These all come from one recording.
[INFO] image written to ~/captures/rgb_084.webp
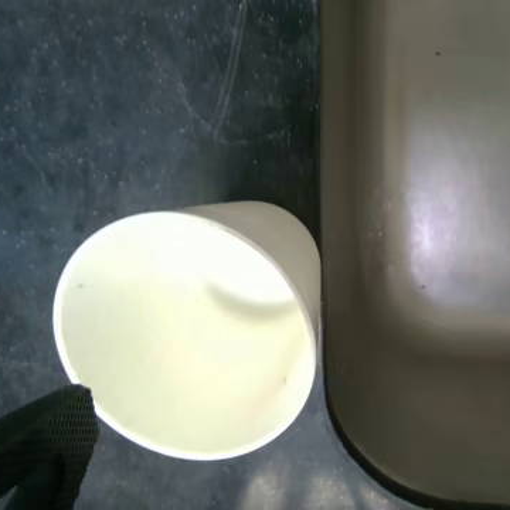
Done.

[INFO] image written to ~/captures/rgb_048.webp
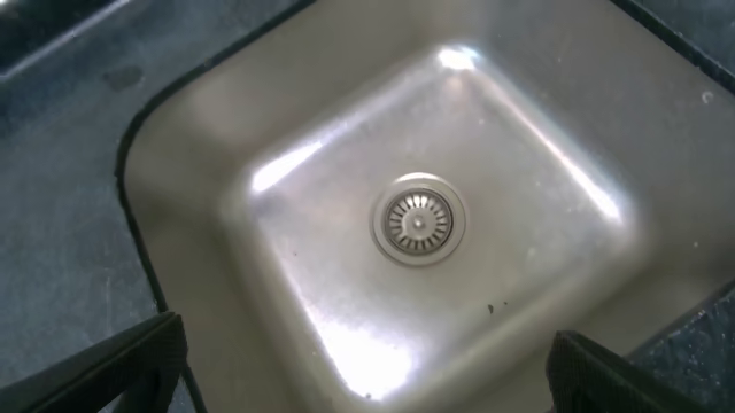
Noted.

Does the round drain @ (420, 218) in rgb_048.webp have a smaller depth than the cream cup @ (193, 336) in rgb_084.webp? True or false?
false
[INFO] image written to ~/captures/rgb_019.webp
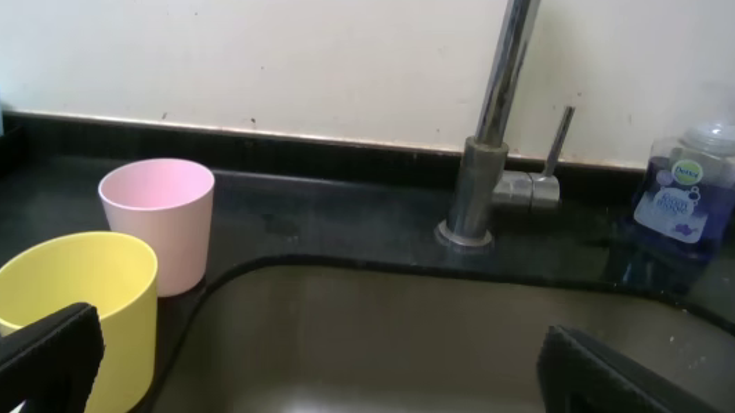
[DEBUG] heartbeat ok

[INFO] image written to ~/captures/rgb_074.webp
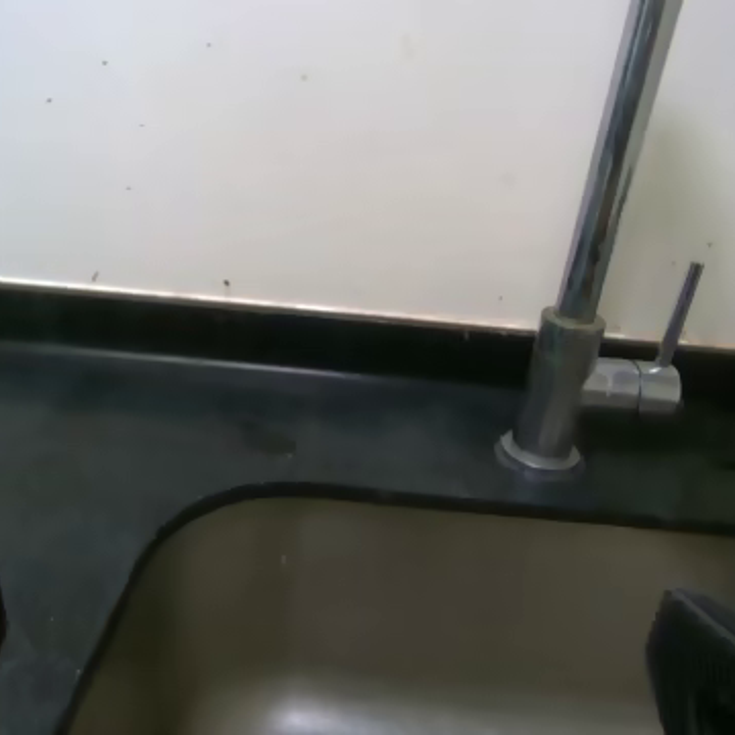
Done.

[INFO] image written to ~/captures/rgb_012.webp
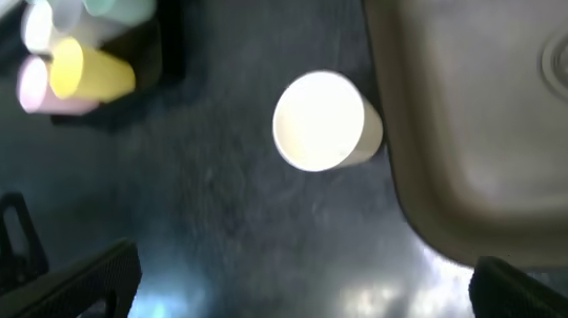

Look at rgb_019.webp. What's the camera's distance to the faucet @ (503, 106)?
372 mm
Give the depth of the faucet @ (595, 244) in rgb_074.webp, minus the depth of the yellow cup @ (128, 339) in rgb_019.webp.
146 mm
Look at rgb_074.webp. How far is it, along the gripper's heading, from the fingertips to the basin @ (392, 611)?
224 mm
